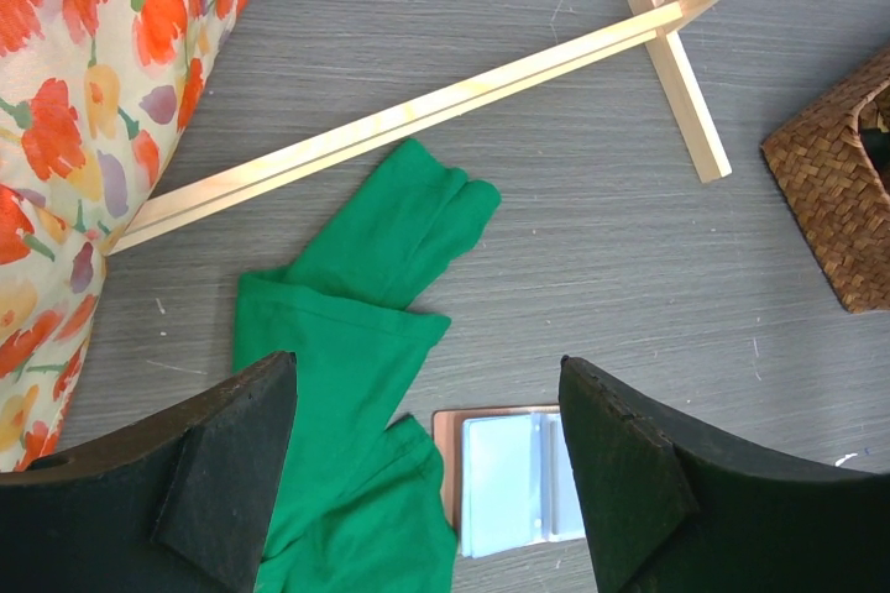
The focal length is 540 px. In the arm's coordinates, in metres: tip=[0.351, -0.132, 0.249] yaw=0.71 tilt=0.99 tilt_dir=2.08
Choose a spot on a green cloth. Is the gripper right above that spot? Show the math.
Green cloth: pixel (360, 534)
Going straight down, the gripper lands at: (341, 355)
Offset right in the image ≈ 0.016 m
Offset up in the image ≈ -0.118 m
Image right, in the arm's axes = (cos(yaw), sin(yaw)) = (cos(0.71), sin(0.71)) = (0.758, 0.652)
Image up, in the arm's axes = (-sin(yaw), cos(yaw)) = (-0.652, 0.758)
Move = offset right * image right + offset up * image up = 0.016 * (0.758, 0.652) + (-0.118) * (-0.652, 0.758) = (0.089, -0.079) m
New position = tip + move = (0.351, -0.132) + (0.089, -0.079) = (0.440, -0.211) m
Length of the move = sqrt(0.089^2 + (-0.079)^2) = 0.119 m
Lined up (within 0.02 m)? 0.119 >= 0.02, so no
